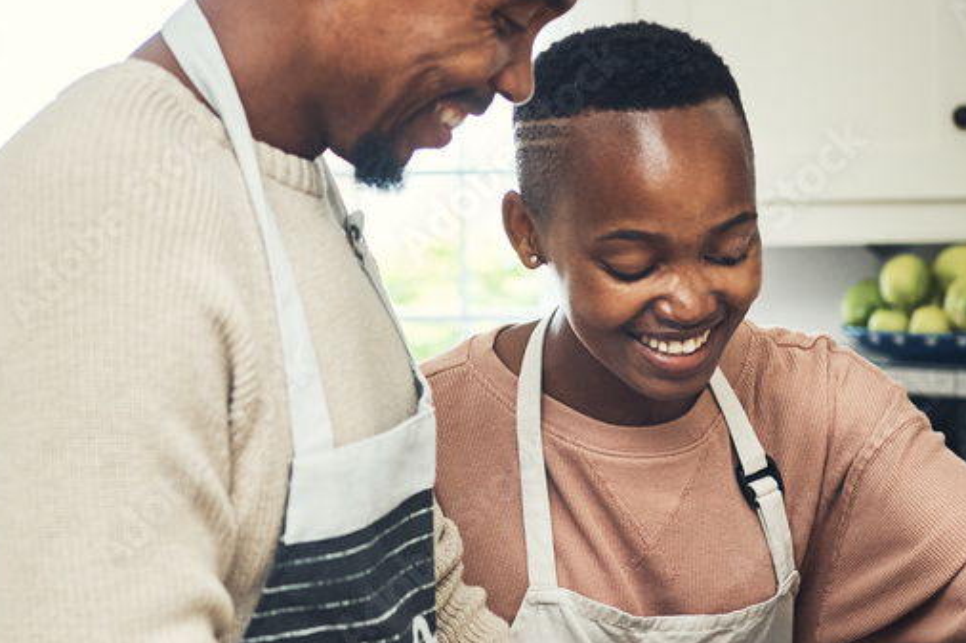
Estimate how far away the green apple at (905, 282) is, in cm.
282.6
